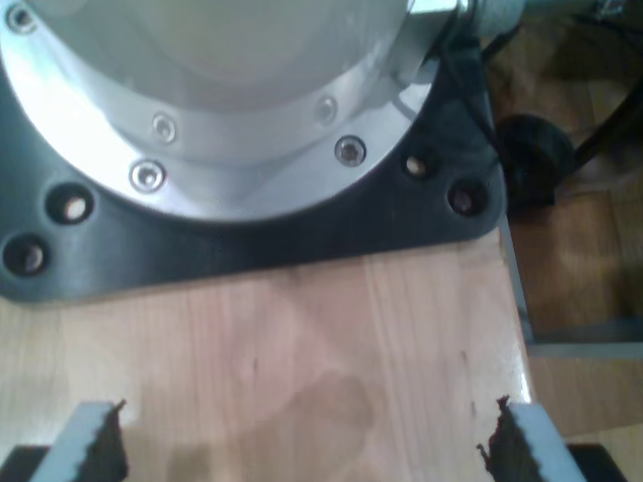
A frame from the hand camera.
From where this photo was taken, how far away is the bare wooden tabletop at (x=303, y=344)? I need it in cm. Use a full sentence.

The camera sees the bare wooden tabletop at (x=303, y=344) at a depth of 18.2 cm.

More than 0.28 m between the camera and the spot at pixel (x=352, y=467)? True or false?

false

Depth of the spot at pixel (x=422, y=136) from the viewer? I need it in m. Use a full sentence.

The depth of the spot at pixel (x=422, y=136) is 0.174 m.

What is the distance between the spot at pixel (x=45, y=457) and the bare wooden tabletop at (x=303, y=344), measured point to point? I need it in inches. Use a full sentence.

The distance separating the spot at pixel (x=45, y=457) and the bare wooden tabletop at (x=303, y=344) is roughly 3.3 in.

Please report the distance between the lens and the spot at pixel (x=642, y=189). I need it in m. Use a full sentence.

The camera is separated from the spot at pixel (x=642, y=189) by 1.036 m.

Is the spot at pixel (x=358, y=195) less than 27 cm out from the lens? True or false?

true

